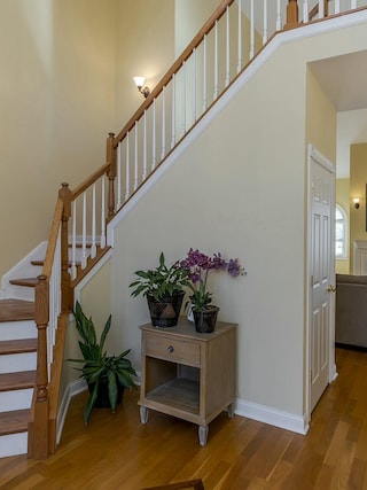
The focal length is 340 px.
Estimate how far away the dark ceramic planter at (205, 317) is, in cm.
243.4
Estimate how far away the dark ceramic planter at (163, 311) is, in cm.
256.6
